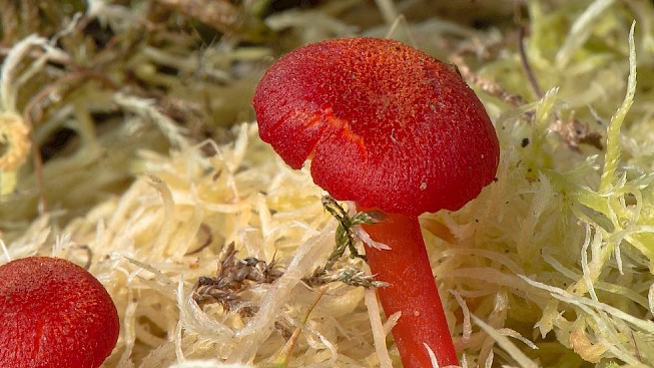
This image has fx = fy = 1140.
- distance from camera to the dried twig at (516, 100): 10.3 cm.
